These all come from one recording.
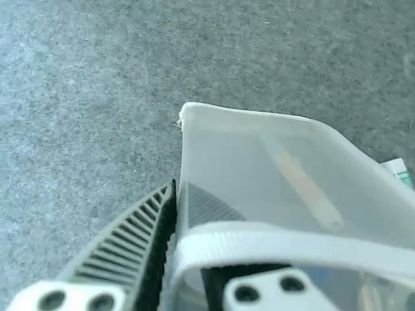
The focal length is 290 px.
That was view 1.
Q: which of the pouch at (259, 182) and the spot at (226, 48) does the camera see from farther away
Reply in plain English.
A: The more distant is the spot at (226, 48).
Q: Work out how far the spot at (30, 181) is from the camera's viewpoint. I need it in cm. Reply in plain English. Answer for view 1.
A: Maybe 24.5 centimetres.
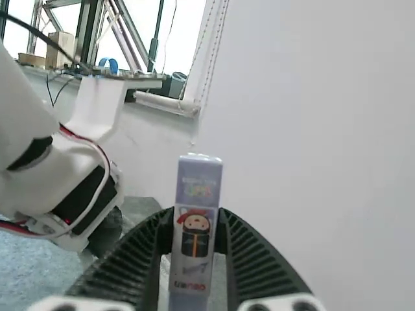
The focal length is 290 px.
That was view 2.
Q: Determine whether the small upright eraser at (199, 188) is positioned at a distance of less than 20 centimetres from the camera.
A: yes
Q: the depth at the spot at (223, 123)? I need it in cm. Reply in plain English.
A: I'd say 56.9 centimetres.
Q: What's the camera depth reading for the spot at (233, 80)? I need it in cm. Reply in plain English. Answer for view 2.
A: Around 55.1 centimetres.
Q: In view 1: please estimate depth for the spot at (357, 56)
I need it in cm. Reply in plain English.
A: Somewhere near 27.6 centimetres.
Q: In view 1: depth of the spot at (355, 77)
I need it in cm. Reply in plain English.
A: That's 27.3 centimetres.
